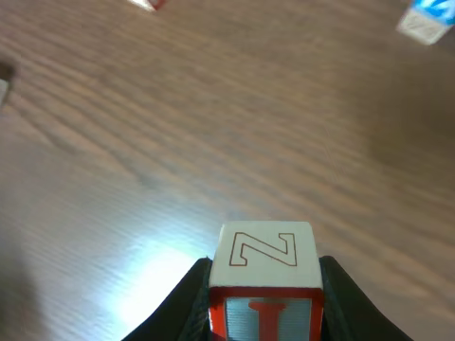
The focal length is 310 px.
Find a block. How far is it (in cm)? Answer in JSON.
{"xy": [266, 298], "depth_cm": 7.6}
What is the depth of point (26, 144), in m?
0.272
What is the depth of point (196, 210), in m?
0.251
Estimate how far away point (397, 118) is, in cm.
23.6
